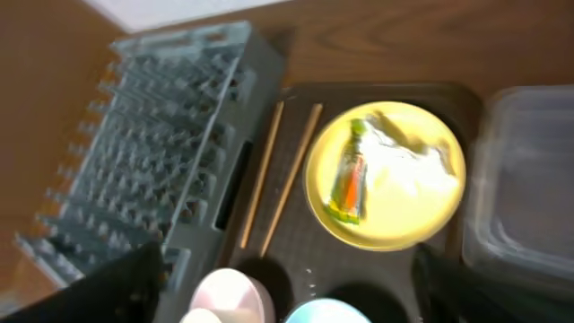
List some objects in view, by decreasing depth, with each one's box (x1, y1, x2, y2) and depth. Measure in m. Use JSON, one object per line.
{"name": "gray dish rack", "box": [16, 22, 284, 322], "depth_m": 0.582}
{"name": "wooden chopstick", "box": [240, 101, 284, 249], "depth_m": 0.445}
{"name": "wooden chopstick", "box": [260, 104, 323, 257], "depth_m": 0.437}
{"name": "pink cup", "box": [190, 268, 274, 323], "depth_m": 0.392}
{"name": "dark brown tray", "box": [219, 83, 482, 322], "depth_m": 0.378}
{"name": "snack packet", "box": [326, 119, 368, 224], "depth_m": 0.366}
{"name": "yellow plate", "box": [304, 101, 465, 251], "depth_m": 0.335}
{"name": "clear plastic container", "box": [464, 86, 574, 290], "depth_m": 0.279}

